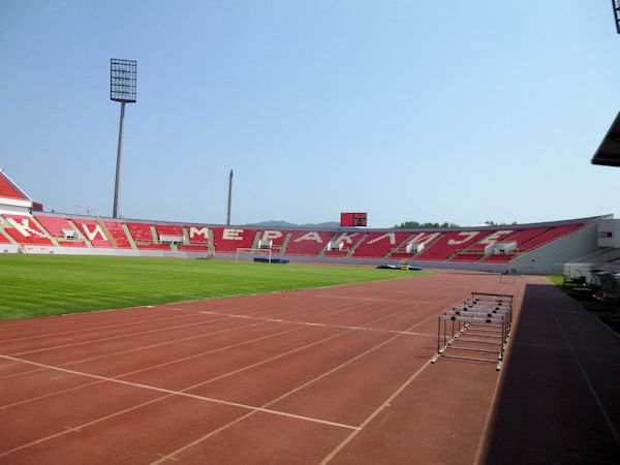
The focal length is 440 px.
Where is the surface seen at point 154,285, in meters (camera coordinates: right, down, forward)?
(-8.30, 2.84, 23.36)

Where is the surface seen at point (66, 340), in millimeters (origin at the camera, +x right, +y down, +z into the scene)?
(-5565, 2469, 10008)

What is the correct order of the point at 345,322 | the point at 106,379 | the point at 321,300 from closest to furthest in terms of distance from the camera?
the point at 106,379 < the point at 345,322 < the point at 321,300

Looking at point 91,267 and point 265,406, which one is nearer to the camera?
point 265,406

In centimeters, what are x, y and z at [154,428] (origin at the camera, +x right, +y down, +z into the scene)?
(-187, 235, 526)

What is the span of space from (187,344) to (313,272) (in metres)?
35.2

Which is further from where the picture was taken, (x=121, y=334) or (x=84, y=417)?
(x=121, y=334)

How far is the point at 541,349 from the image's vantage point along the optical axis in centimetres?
1077

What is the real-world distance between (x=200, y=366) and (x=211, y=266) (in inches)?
1650

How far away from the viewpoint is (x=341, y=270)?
174 feet

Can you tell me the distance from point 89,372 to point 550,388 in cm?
793

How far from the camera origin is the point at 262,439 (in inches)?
198

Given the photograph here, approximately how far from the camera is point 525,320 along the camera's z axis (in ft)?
51.9

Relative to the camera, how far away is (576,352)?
10.5 metres

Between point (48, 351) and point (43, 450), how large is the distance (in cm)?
496

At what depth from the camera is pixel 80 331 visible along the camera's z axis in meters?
11.1

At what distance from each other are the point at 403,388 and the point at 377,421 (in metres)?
1.67

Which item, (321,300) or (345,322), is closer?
(345,322)

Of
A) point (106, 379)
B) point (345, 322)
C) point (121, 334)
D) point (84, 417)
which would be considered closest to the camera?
point (84, 417)

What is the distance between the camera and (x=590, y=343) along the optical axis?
11773mm

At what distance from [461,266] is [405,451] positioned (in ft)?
208

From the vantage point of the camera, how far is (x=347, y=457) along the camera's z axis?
4.65 metres

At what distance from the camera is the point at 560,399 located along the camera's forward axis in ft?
22.7
